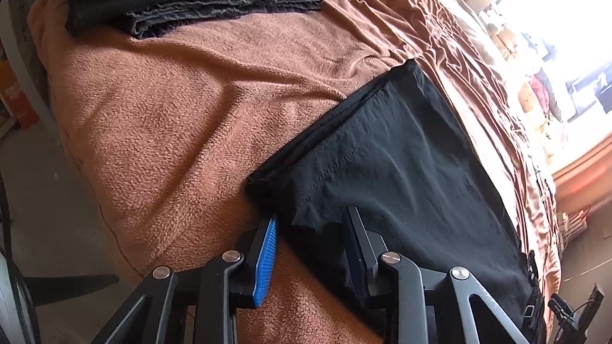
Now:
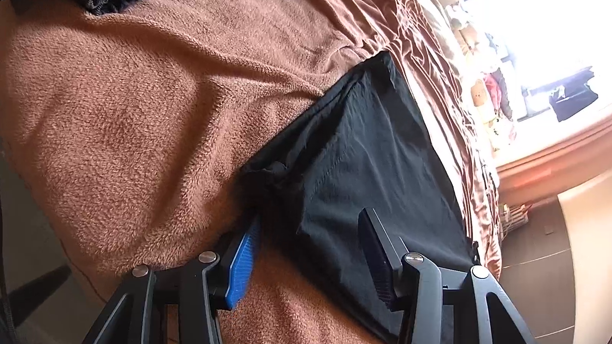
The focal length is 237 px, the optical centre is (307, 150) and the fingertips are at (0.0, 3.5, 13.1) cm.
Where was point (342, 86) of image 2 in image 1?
[365, 92]
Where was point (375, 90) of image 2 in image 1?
[403, 98]
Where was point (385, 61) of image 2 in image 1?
[410, 68]
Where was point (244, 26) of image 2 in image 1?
[266, 43]
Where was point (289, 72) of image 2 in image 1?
[308, 76]
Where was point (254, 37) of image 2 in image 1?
[275, 51]
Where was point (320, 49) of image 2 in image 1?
[341, 59]
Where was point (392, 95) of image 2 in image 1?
[422, 103]
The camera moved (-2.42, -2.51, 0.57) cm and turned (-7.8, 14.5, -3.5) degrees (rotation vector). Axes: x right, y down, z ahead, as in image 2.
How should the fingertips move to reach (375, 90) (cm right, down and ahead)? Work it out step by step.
Same point in image 1: (403, 98)
Lens distortion: too large to triangulate
Depth ≈ 22.1 cm
Right of the camera ≈ 6.7 cm
Down from the camera ≈ -6.0 cm
From the fingertips = (right, down, depth) - fingertips = (6.7, -6.0, 22.1) - (0.0, 3.5, 13.1) = (6.7, -9.5, 9.0) cm
Is that point where the fingertips would close? no
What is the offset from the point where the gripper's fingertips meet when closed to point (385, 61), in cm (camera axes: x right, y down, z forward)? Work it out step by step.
Same point in image 1: (410, 68)
Lens distortion: too large to triangulate
Depth ≈ 22.9 cm
Right of the camera ≈ 8.3 cm
Down from the camera ≈ -9.6 cm
From the fingertips = (right, down, depth) - fingertips = (8.3, -9.6, 22.9) - (0.0, 3.5, 13.1) = (8.3, -13.1, 9.8) cm
Is that point where the fingertips would close? no
